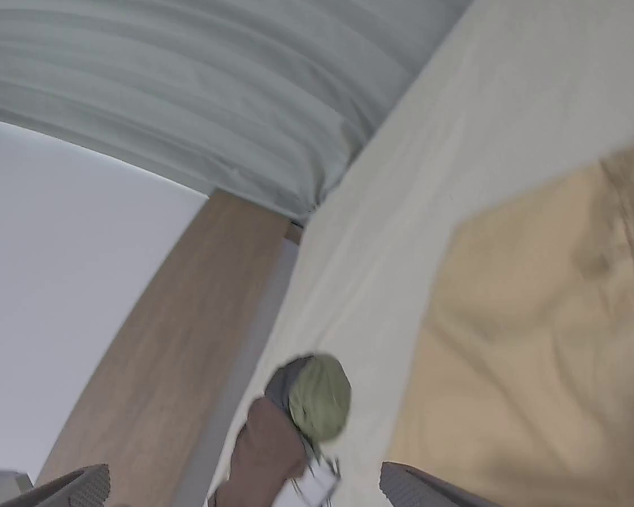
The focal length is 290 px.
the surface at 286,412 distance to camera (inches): 16.7
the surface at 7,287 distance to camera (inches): 28.0
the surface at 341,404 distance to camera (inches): 13.9
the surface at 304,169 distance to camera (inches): 49.1
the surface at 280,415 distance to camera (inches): 16.6
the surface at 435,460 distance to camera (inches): 6.7
